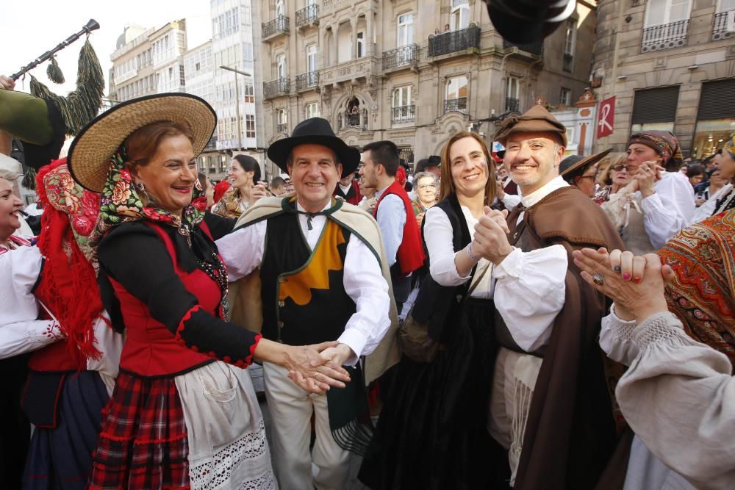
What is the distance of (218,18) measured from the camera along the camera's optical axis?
29.6 meters

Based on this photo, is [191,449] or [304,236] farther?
[304,236]

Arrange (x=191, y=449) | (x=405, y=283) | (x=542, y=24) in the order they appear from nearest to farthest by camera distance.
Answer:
(x=542, y=24) < (x=191, y=449) < (x=405, y=283)

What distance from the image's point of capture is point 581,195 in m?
1.78

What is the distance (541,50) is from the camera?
1748 centimetres

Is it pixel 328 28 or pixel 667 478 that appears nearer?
pixel 667 478

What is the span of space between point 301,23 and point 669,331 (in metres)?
27.0

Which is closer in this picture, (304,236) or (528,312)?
(528,312)

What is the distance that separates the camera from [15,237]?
212 centimetres

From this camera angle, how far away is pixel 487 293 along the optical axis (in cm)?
201

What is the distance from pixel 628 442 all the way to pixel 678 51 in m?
14.6

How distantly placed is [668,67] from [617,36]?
201cm

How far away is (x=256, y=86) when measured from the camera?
2739 centimetres

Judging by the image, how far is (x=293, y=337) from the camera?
2162 millimetres

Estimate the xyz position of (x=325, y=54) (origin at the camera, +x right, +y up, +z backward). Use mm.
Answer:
(-2594, 11892, -22453)

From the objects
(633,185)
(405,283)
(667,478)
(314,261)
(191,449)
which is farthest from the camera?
(405,283)

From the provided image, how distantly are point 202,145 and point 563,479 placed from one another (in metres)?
2.36

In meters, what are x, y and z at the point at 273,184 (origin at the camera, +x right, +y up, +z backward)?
(-1.88, 1.22, -7.21)

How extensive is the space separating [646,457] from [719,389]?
0.60 metres

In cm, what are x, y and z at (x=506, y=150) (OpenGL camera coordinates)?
(77, 52, -200)

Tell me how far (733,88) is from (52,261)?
15664 millimetres

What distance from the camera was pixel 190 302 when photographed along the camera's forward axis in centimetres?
140

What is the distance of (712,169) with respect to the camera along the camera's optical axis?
17.7 ft
